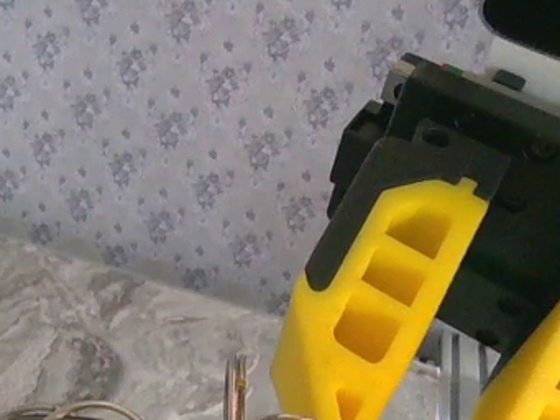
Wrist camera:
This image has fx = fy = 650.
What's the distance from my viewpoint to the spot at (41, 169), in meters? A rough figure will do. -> 0.84
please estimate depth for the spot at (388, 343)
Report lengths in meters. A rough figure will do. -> 0.13
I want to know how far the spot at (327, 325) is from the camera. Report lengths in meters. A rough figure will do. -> 0.12
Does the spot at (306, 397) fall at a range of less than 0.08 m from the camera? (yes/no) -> No.
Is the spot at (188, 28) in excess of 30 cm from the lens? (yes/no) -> Yes.
